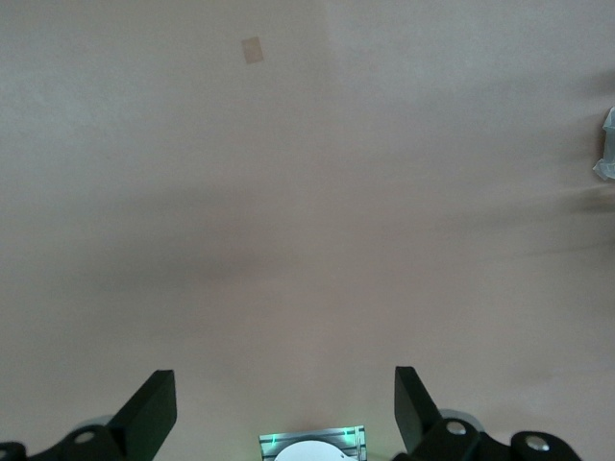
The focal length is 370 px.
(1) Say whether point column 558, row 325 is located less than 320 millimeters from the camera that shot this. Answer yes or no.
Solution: no
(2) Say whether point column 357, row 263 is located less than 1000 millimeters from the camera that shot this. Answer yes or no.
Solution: yes
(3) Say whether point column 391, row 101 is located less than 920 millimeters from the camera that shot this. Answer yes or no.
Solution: yes
